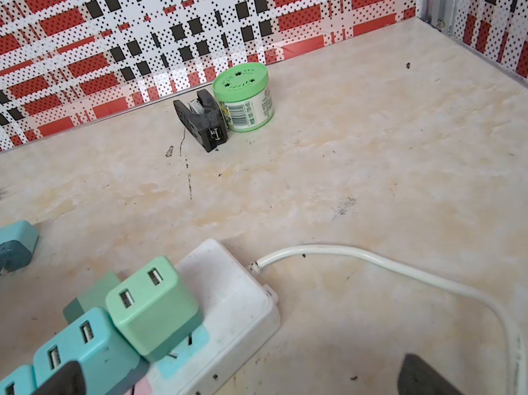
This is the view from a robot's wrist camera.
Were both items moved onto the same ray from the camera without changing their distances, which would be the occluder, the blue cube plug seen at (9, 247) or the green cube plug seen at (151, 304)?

the green cube plug

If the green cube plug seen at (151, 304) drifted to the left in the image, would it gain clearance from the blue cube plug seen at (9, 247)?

no

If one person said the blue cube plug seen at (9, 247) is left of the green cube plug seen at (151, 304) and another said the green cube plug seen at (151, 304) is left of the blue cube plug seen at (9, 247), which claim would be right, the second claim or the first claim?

the first claim

